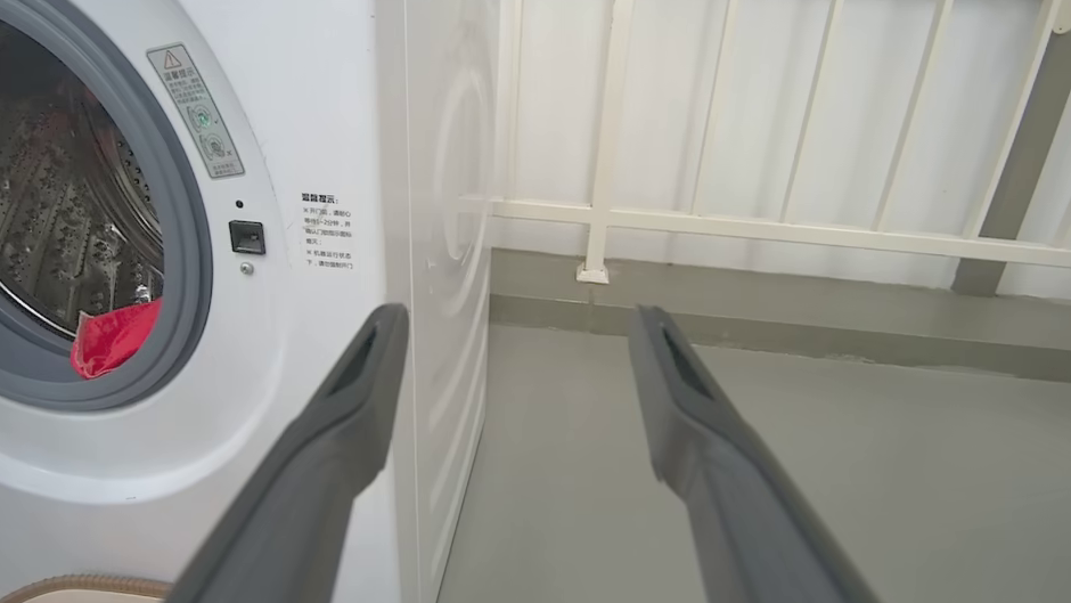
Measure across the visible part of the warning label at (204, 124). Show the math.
Real size ~ 8.4 cm
Opposite edges: (164, 47), (231, 176)
Size in pixels = sqrt((231 - 164)**2 + (176 - 47)**2) = 145 px
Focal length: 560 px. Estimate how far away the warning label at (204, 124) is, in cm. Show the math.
Depth = focal length * real size / size in pixels = 560 * 8.4 / 145 = 32.4 cm
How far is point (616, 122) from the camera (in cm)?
107.1
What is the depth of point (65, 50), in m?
0.329
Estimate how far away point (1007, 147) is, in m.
1.112
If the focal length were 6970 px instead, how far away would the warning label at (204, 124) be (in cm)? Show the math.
Depth = focal length * real size / size in pixels = 6970 * 8.4 / 145 = 403.8 cm
